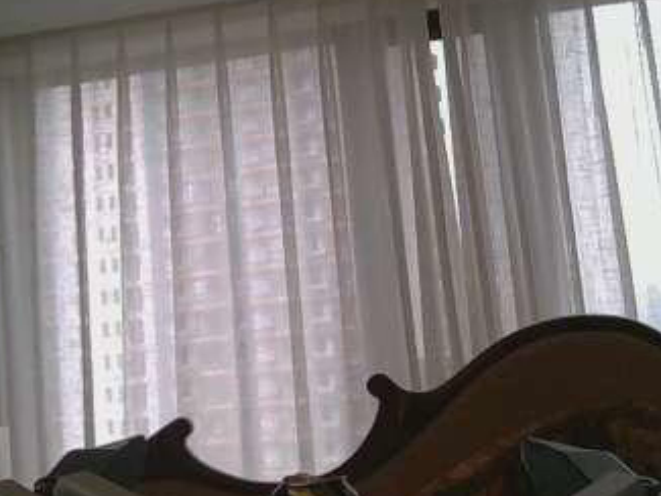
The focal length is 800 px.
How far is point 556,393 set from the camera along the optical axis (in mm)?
1923

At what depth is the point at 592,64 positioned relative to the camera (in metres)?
2.707

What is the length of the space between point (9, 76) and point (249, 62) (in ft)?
3.089

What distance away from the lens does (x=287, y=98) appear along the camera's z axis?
2819 millimetres

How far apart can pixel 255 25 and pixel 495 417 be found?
1672 millimetres

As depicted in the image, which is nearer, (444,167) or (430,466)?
(430,466)

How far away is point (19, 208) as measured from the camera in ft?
9.539

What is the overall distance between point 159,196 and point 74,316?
527mm

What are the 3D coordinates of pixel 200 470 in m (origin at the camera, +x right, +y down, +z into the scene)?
(-0.344, 0.589, 2.075)

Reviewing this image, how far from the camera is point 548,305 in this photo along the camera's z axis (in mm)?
2582

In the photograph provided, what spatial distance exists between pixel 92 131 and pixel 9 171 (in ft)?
1.178

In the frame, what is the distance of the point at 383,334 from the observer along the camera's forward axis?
8.688ft

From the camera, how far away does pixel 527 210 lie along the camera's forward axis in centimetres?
266.7

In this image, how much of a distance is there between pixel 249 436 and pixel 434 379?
25.43 inches

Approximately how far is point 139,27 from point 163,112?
0.349 m

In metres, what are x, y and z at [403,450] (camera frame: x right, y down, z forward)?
(0.184, 0.511, 2.004)

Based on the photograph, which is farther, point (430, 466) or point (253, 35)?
point (253, 35)

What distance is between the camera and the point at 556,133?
8.836 ft

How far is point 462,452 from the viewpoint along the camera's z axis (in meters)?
1.926

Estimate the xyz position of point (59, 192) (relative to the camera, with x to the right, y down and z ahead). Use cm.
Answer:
(-99.3, -20.5, 289.0)
